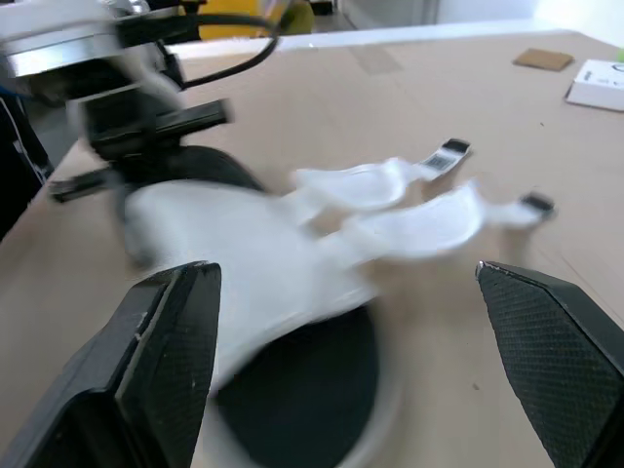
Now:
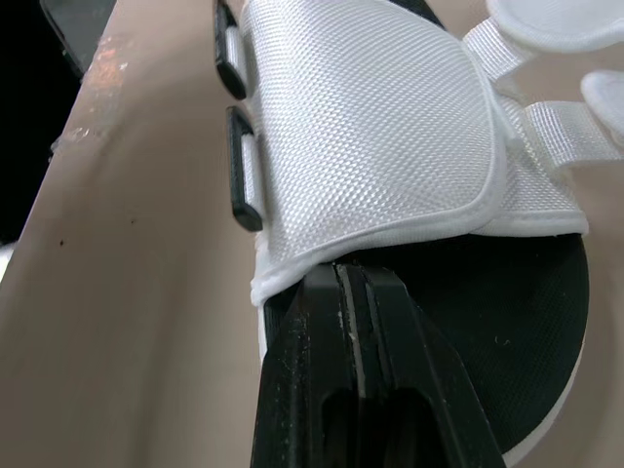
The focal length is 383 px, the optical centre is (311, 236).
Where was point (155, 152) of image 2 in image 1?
[44, 304]
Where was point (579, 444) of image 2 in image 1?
out of view
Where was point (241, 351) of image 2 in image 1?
out of view
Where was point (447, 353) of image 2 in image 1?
on the gripper
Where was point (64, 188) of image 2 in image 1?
out of view
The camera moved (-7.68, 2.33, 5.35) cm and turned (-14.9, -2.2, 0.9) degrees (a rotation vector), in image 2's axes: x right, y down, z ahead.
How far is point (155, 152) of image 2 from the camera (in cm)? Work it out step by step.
In image 1: (44, 304)
Lens distortion: small
Without the rotation = (44, 304) rotated by (14.9, 2.2, -0.9) degrees = (69, 207)
Disparity in x = 69 - 155 = -86 px
Pixels from centre = 69 - 311 = -242 px
Depth = (focal length * move right - pixels from centre * move ahead) / disparity = (383 * (-7.68) - (-242) * 5.35) / (-86) = (-2941.44 - (-1294.7)) / (-86) = -1646.74 / (-86) = 19.1 cm
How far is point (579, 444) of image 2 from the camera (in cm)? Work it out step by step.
In image 1: out of view, so can't triangulate
Depth by eye ≈ 10.0 cm
